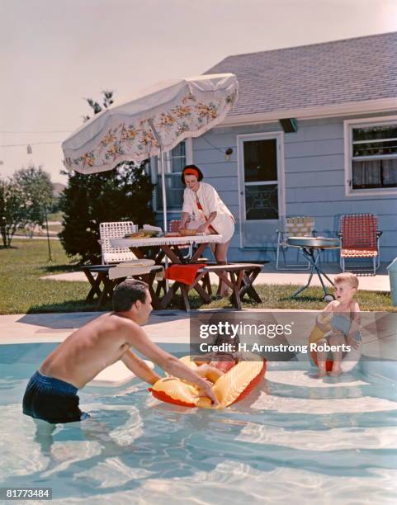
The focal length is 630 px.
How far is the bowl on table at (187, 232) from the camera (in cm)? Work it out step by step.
Opposite edges: (178, 232), (198, 231)
Real size ≈ 19.8 cm
Size in the image = sqrt((198 - 178)^2 + (232 - 231)^2) = 20 px
Depth = focal length * real size / size in the image = 630 * 19.8 / 20 = 623.7 cm
